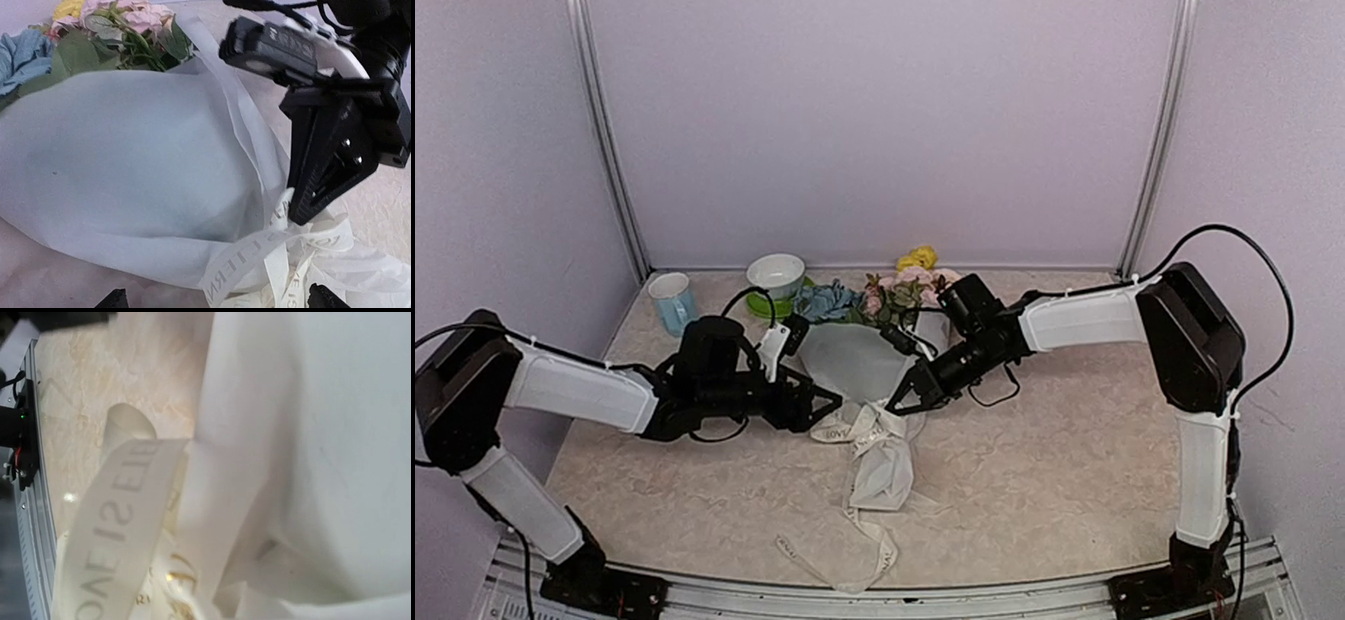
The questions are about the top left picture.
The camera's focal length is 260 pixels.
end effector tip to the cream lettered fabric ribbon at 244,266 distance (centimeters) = 4.3
